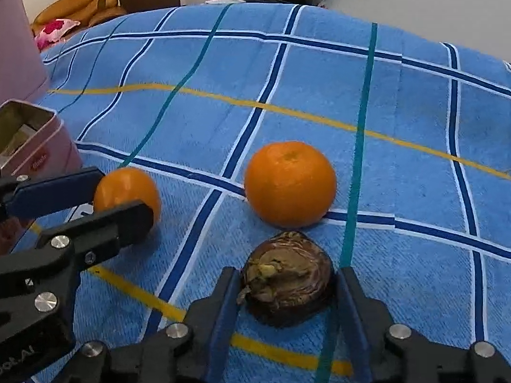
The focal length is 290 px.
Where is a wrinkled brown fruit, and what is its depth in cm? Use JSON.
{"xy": [288, 283], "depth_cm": 11.0}
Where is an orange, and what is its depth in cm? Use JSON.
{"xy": [291, 182], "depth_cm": 13.3}
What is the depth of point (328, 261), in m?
0.118
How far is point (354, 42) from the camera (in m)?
0.222
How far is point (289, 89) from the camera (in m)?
0.221
